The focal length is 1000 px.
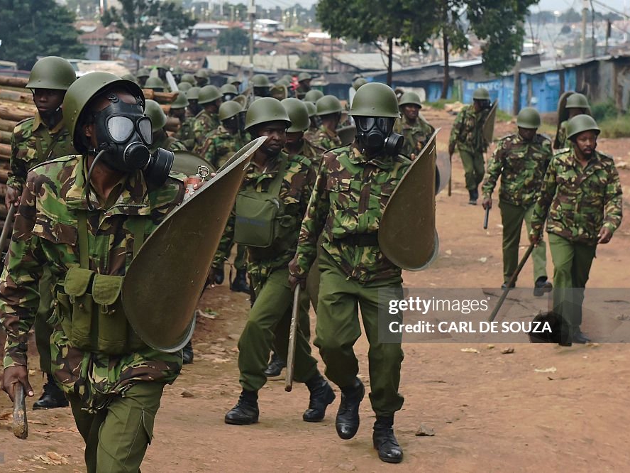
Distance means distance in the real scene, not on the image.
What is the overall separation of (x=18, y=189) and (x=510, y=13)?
3655cm

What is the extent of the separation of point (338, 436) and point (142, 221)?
2.90m

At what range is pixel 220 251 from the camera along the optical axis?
7.08m

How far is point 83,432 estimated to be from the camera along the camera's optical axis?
4.21 m

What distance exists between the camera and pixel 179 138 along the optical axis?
44.3ft

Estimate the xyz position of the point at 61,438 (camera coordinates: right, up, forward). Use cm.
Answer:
(-149, -119, 587)

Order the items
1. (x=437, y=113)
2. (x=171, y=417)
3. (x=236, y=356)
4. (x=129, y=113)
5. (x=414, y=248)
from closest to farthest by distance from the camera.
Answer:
(x=129, y=113) → (x=414, y=248) → (x=171, y=417) → (x=236, y=356) → (x=437, y=113)

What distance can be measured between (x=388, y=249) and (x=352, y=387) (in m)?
1.06

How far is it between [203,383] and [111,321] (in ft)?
14.2

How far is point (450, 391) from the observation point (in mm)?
8048

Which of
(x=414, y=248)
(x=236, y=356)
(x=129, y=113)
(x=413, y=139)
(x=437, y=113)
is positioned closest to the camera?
(x=129, y=113)

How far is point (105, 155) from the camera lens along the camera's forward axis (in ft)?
12.8

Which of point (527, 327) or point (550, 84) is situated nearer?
point (527, 327)

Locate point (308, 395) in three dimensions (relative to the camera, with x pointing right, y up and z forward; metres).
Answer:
(-0.05, -1.26, 7.95)

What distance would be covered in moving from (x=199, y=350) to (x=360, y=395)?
10.6 ft

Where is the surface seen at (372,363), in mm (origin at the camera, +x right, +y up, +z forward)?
(339, -742, 5866)

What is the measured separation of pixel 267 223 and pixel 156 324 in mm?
2925

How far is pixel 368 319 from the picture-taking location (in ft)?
19.2

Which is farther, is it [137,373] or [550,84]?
[550,84]

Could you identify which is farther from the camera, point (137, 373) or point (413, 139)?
point (413, 139)

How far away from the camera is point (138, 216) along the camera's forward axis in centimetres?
398

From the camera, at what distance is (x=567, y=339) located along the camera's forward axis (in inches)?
363

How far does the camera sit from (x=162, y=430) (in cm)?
630
